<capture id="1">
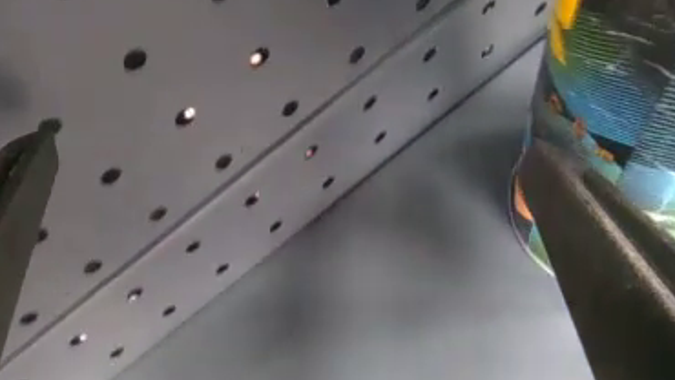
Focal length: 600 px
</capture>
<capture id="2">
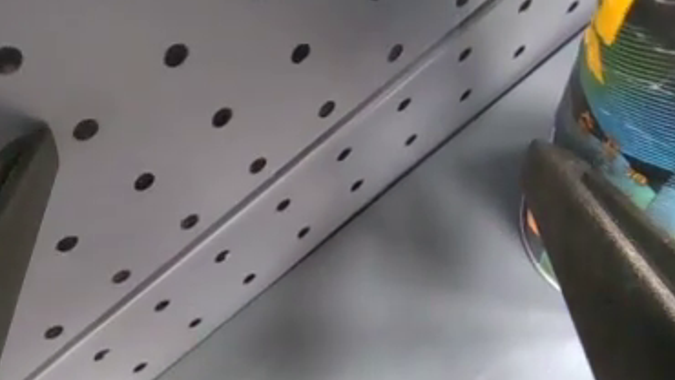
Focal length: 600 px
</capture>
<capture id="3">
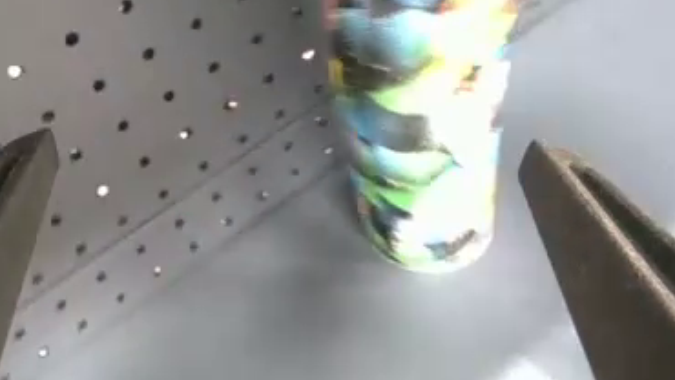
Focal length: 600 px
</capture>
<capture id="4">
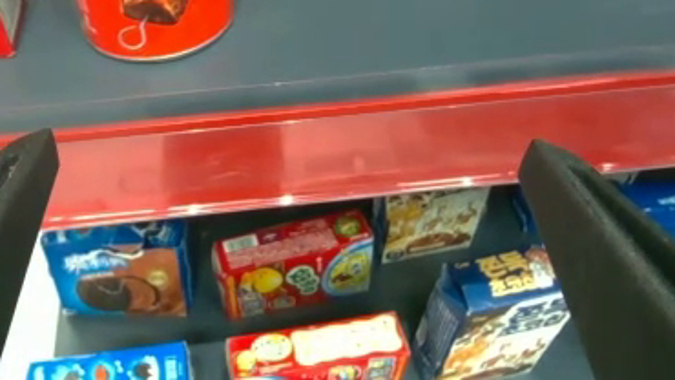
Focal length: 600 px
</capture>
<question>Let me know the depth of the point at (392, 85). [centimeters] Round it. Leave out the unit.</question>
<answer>27</answer>
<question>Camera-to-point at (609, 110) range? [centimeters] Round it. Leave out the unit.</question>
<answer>28</answer>
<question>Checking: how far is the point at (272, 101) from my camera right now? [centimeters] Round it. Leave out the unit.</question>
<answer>26</answer>
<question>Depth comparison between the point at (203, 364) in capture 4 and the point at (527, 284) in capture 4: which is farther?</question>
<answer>point at (203, 364) in capture 4</answer>
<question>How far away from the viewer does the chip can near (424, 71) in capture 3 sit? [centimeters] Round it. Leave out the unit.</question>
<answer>23</answer>
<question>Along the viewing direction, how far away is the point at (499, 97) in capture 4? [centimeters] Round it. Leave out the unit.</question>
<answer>27</answer>
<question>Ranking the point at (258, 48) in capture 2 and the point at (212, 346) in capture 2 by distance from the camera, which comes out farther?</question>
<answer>point at (212, 346) in capture 2</answer>
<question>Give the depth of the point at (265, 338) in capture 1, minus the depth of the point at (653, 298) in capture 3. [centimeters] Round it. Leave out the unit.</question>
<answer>12</answer>
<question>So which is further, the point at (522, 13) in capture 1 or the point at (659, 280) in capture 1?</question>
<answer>point at (522, 13) in capture 1</answer>
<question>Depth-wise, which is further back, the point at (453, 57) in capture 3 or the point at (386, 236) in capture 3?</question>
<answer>point at (386, 236) in capture 3</answer>
